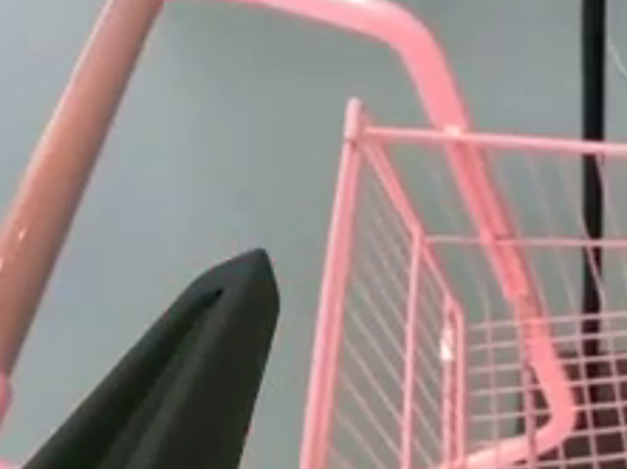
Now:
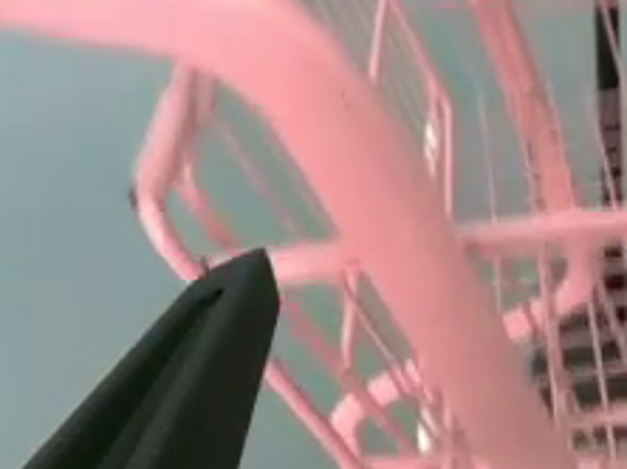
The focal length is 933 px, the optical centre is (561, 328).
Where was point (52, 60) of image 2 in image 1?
hidden
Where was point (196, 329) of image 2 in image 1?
on the gripper
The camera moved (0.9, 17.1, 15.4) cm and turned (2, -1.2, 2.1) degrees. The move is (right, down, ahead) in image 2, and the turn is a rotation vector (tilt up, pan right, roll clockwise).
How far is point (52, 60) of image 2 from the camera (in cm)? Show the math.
Match in image 1: hidden, so can't triangulate
Estimated depth ≈ 172.5 cm
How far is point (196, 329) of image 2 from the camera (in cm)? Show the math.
Match in image 1: it moves with the camera, so can't triangulate
Estimated depth ≈ 11.1 cm
